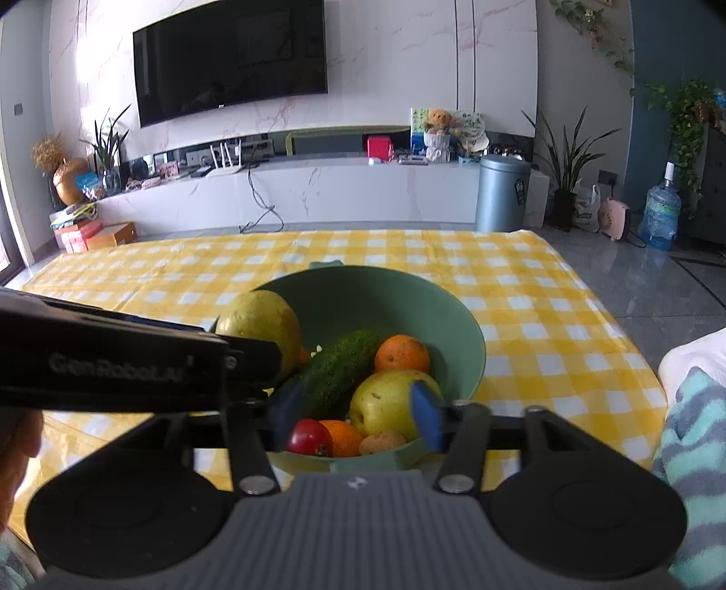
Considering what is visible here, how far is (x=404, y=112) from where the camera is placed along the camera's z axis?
162.7 cm

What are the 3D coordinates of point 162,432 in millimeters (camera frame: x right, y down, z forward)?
(-51, 33, 74)

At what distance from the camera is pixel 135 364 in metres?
0.068

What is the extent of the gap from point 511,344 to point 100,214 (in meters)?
2.461

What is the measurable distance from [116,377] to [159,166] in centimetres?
238.4

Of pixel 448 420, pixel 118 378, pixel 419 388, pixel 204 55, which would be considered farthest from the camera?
pixel 204 55

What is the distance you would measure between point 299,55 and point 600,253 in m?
1.874

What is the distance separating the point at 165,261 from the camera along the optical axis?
0.529 m

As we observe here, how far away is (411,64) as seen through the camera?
146.3cm

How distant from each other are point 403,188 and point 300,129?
2.270ft

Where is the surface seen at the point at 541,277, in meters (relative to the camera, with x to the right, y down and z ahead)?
(0.260, -0.040, 0.433)

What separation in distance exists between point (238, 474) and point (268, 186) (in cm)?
178.3

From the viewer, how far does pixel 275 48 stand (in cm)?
136.3

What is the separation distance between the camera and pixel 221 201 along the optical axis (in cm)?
170.0

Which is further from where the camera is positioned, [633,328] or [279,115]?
[279,115]

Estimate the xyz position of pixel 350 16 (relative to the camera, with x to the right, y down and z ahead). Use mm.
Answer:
(-39, -1541, 1314)

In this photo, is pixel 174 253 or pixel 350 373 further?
pixel 174 253

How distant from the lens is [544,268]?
0.459 m

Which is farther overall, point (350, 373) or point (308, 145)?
point (308, 145)

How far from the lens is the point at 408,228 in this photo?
1.663 m

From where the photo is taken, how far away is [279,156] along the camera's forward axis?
181.1 centimetres

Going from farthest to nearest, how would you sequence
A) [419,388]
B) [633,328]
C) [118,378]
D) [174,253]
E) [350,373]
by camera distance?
[633,328] > [174,253] > [350,373] > [419,388] > [118,378]

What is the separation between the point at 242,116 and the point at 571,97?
1947mm
